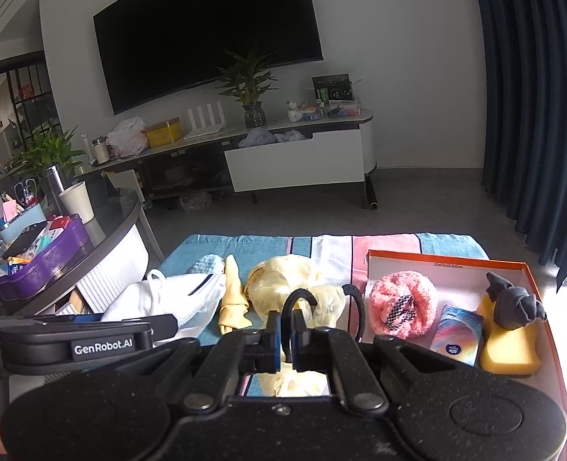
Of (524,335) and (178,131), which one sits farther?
(178,131)

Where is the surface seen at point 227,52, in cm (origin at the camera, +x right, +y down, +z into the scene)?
(-26.5, -85.3, 118.2)

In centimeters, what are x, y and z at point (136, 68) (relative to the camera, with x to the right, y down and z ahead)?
(-89.3, -100.9, 141.7)

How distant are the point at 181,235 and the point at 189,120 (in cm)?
69.6

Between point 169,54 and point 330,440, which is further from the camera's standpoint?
point 169,54

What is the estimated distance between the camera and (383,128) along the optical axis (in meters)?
1.45

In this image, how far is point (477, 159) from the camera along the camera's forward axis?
1.37m

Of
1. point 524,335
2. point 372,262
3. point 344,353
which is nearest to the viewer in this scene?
point 344,353

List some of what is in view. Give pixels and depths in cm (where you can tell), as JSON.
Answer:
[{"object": "glass side table", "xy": [108, 228]}, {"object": "dark grey knotted cloth", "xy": [514, 300], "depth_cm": 20.4}, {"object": "orange-rimmed box", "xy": [453, 259], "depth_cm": 32.4}, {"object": "yellow sponge", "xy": [508, 344], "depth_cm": 21.1}, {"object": "colourful packet", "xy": [458, 335], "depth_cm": 24.2}, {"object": "purple tray", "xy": [44, 263], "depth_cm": 42.3}]

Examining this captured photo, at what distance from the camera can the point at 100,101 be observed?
162.2 cm

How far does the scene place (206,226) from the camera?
58.89 inches

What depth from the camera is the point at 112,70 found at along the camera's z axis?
143.7cm

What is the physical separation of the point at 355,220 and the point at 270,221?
0.41 m

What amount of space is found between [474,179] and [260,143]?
1.21 metres

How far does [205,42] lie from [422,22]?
1134 mm

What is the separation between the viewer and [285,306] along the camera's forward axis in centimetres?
13.1

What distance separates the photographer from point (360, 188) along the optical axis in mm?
1522

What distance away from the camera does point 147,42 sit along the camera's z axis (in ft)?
4.31
